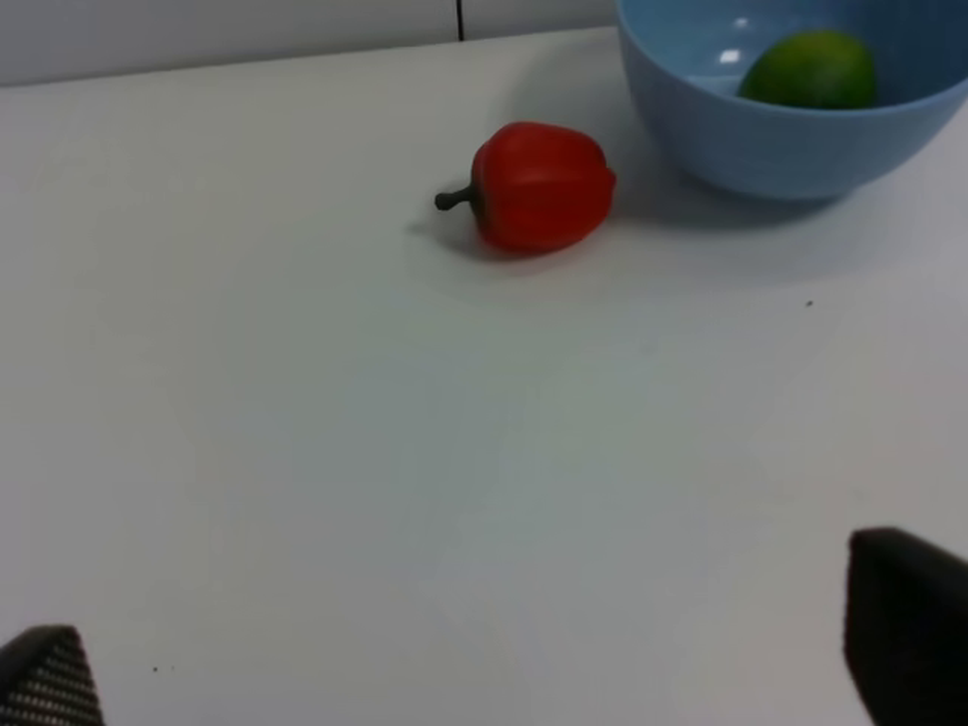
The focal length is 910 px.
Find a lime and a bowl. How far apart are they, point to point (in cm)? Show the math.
Lime: pixel (809, 68), depth ~ 47.9 cm
Bowl: pixel (757, 142), depth ~ 44.8 cm
Offset across the image ~ 5.8 cm
Depth offset = 47.9 - 44.8 = 3.1 cm
Straight-line distance = sqrt(offset across the image**2 + depth offset**2) = sqrt(5.8**2 + 3.1**2) = 6.6 cm
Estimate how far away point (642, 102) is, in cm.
48.9
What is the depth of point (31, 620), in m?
0.37
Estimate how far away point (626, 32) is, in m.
0.47
